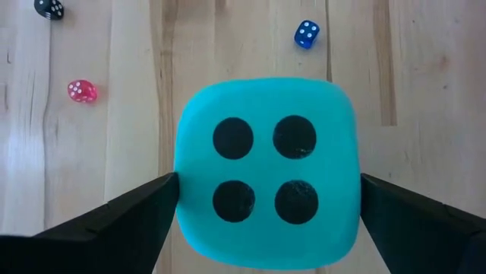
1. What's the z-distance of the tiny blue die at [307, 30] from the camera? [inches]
I'd estimate 6.7 in.
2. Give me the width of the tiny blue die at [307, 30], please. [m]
It measures about 0.014 m.
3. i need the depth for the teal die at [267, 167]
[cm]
The teal die at [267, 167] sits about 10.4 cm away.
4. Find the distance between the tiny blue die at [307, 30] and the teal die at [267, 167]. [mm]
~116 mm
